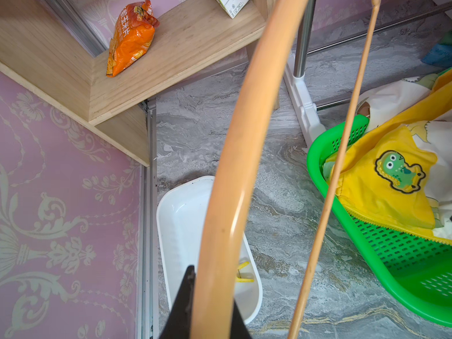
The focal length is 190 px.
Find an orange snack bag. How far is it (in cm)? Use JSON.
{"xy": [136, 24], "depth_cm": 35.1}
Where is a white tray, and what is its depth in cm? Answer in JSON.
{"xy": [184, 203], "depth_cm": 45.9}
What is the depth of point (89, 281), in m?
0.36
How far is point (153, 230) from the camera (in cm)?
49.3
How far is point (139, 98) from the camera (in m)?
0.37
